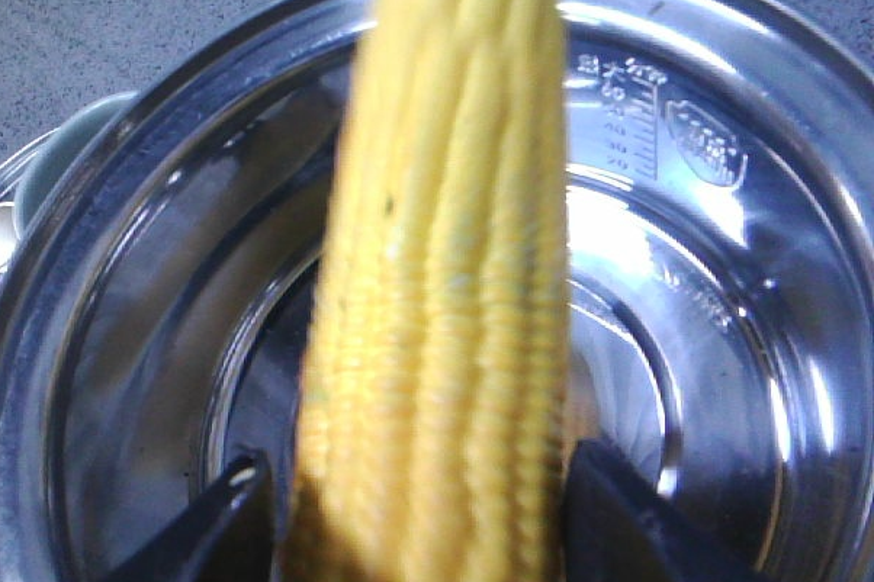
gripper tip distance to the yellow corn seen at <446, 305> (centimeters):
3.3
